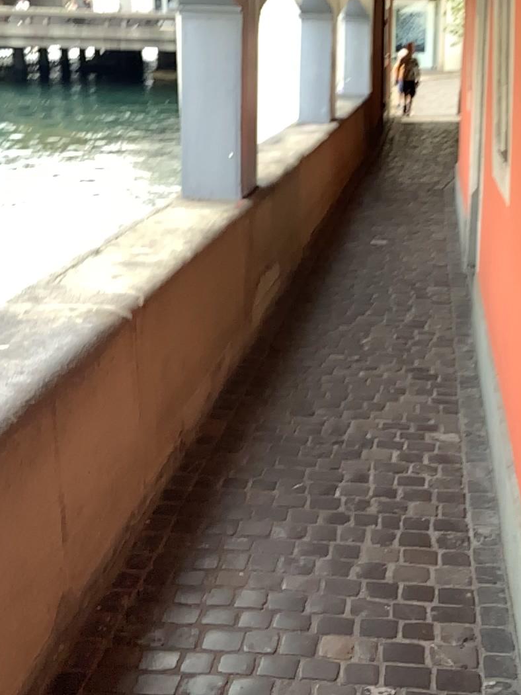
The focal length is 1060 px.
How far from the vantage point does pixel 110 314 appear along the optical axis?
3034mm

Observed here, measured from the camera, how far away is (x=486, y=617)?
8.90 feet

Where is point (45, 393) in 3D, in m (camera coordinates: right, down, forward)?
(-0.49, 0.10, 2.46)

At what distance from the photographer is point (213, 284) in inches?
166

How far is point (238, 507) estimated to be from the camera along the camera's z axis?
3336mm

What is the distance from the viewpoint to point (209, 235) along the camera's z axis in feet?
13.6

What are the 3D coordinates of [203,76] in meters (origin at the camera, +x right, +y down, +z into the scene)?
(-0.26, -1.23, 4.80)

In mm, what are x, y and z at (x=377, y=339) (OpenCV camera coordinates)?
(543, -38, 4898)

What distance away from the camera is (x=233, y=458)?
3702mm

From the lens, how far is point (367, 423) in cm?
398

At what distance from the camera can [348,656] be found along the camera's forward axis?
8.39 feet

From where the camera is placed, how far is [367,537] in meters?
3.13
